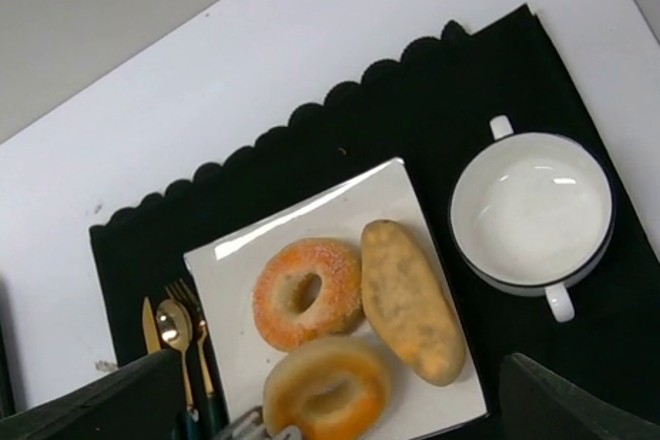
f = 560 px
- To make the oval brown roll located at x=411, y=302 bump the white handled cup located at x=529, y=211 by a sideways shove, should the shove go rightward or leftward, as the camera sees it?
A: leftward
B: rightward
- B
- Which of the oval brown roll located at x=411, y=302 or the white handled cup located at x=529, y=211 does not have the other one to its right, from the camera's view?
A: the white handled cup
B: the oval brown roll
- A
